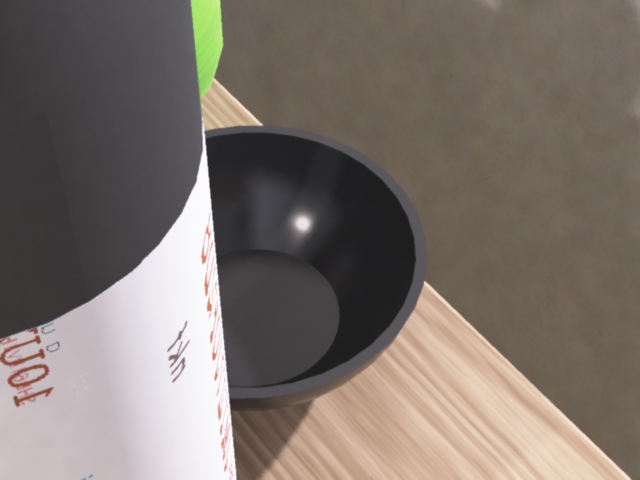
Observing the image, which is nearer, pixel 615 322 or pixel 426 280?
pixel 615 322

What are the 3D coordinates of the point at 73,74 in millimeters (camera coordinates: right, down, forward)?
(-28, -19, 143)

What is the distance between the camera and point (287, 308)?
35.1 cm

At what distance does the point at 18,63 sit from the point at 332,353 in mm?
211

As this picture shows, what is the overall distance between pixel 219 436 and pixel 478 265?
2.373 ft

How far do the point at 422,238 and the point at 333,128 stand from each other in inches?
27.96

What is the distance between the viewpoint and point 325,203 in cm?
36.0

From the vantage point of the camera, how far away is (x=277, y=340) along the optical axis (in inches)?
13.54

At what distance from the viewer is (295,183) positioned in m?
0.362

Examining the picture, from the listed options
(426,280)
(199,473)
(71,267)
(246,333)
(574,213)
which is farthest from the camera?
(426,280)

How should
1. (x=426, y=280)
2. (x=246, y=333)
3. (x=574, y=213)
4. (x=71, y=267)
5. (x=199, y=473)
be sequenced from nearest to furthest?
(x=71, y=267), (x=199, y=473), (x=246, y=333), (x=574, y=213), (x=426, y=280)

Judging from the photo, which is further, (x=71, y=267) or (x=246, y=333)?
(x=246, y=333)

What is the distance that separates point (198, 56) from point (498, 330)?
641mm

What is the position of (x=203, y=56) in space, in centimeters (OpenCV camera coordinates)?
(-3.5, -5.4, 36.6)

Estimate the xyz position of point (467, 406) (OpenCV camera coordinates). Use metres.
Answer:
(0.040, 0.045, 0.335)

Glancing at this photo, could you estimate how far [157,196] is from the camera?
0.169 meters

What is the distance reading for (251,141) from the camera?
357 millimetres

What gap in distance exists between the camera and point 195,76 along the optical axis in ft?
0.577

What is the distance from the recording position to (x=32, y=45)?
0.138 meters

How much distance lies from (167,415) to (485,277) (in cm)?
75.6

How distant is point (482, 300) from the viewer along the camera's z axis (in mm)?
965
